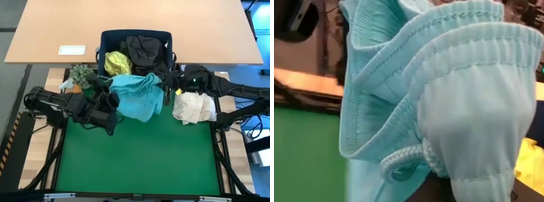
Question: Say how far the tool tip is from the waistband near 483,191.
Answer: ~4.7 cm

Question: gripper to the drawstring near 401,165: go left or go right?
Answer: Left

